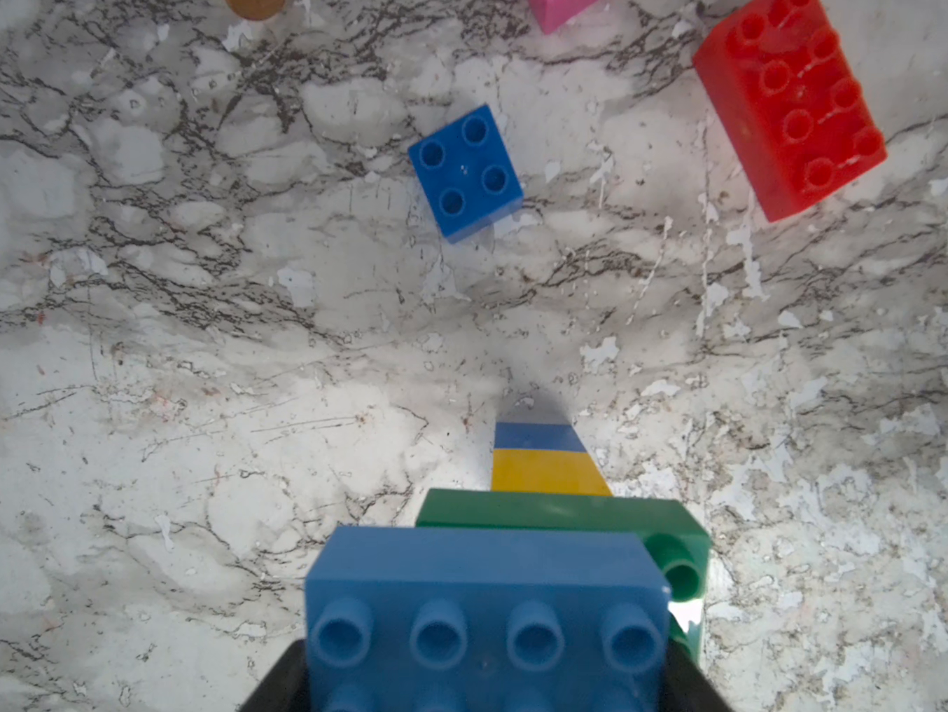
Work out the camera-relative left/right, up/down and forward/back move that takes the light-blue brick at column 484, row 641 to the spot where the loose dark-blue brick at column 466, row 172 is. I need it in millimeters. Use signs: + is left and down and forward. Answer in JSON.
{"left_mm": 4, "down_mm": -110, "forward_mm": 81}

Does the loose dark-blue brick at column 466, row 172 have a width below 13 millimetres? Answer in JSON.
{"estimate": false}

